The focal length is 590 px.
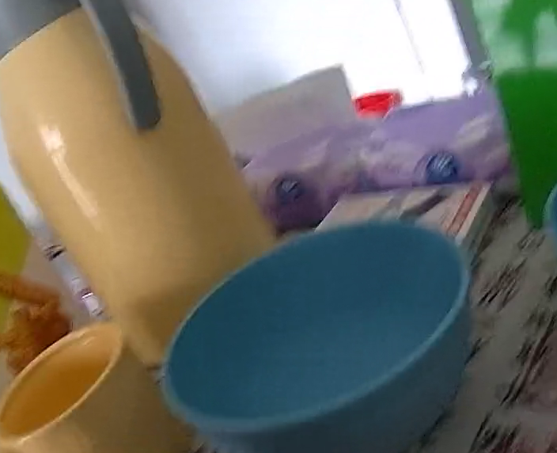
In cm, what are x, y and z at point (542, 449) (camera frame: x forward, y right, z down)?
(22.1, 11.3, 9.2)

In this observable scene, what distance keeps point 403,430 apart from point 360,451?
0.019m

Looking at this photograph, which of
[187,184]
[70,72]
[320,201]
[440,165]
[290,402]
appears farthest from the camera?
[320,201]

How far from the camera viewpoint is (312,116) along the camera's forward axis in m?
0.508

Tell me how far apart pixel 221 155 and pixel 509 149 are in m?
0.202

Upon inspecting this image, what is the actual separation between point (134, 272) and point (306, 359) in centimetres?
13.6

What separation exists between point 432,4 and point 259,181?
2.268m

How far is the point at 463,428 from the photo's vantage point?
0.823 ft

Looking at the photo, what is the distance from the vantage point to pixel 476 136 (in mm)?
417

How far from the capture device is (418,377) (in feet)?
0.678

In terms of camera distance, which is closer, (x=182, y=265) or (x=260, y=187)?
(x=182, y=265)

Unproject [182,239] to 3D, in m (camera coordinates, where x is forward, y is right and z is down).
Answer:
(0.380, -0.062, 0.007)

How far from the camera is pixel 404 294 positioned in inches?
11.69

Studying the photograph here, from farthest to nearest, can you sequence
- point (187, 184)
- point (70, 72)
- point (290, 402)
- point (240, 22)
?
1. point (240, 22)
2. point (187, 184)
3. point (70, 72)
4. point (290, 402)

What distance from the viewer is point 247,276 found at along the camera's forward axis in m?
0.325

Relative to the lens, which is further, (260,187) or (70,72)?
(260,187)

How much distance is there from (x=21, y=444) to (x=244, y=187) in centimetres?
23.1

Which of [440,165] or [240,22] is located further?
[240,22]

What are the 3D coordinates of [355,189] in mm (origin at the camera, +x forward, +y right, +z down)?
(482, 62, -31)

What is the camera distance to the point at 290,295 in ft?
1.068

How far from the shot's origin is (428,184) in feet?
1.462

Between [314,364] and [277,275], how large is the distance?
5.3cm

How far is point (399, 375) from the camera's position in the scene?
20.0cm
